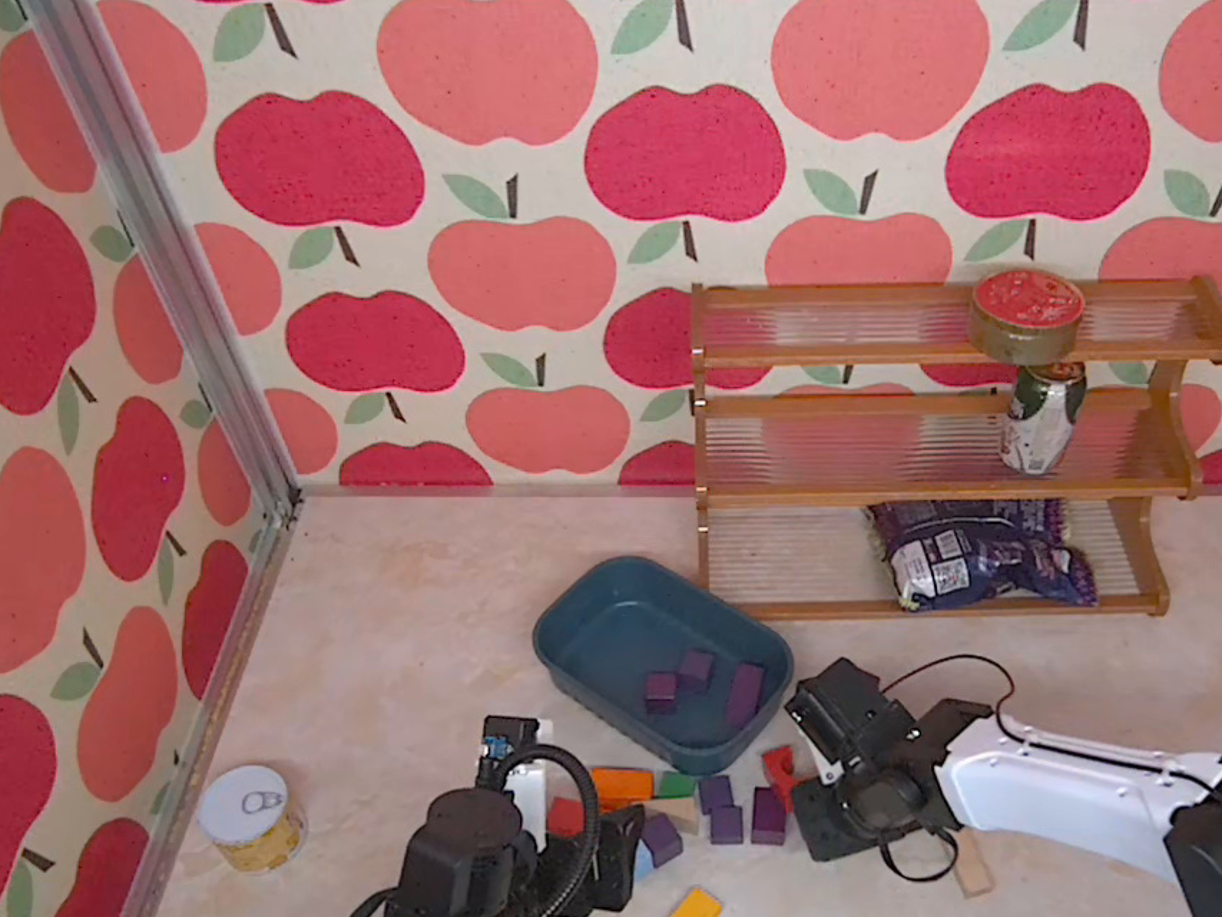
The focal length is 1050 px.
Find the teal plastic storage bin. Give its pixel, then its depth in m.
(639, 645), 1.087 m
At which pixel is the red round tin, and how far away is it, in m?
(1023, 317), 0.912 m
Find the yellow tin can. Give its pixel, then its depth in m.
(249, 810), 0.912 m
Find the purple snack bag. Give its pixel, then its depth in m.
(939, 553), 1.073 m
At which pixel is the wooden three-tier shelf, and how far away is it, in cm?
(867, 450), 122.0 cm
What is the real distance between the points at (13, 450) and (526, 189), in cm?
48.6
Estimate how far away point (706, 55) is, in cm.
90.2
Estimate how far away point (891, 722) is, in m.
0.76
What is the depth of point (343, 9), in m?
0.87
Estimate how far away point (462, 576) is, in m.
1.16
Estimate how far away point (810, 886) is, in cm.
93.2
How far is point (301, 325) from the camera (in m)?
1.10
